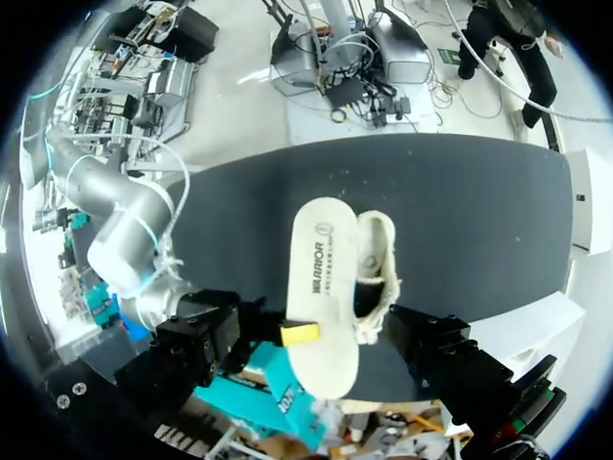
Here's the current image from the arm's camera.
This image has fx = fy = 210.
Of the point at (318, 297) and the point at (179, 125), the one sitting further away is the point at (179, 125).
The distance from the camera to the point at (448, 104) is 80.3 centimetres.
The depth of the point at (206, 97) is 131.4 centimetres.
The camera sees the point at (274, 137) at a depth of 117.1 centimetres.
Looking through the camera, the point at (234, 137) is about 127.1 centimetres away.
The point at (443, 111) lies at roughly 82.3 centimetres from the camera.
